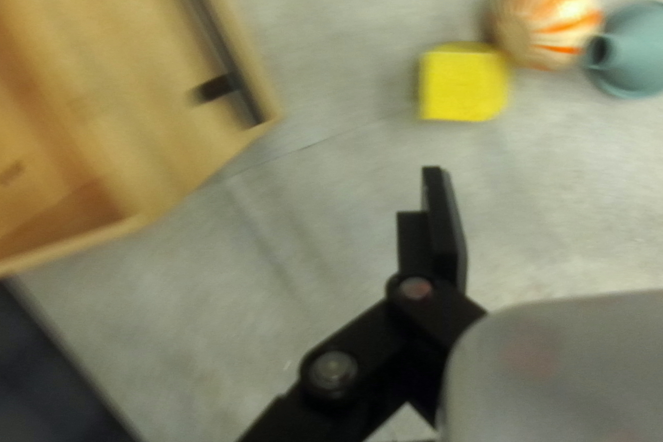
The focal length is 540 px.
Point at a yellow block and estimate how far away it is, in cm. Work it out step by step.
Position in the image: (463, 67)
Edge pixels: (420, 81), (507, 81)
Size in pixels = 507 - 420 = 87 px
Physical size ≈ 5.0 cm
Distance = focal length * physical size / size in pixels = 540 * 5.0 / 87 = 31.0 cm
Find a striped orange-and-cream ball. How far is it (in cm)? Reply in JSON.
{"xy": [549, 18], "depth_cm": 26.3}
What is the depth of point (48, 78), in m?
0.39
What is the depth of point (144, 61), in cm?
25.9
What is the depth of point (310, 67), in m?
0.36
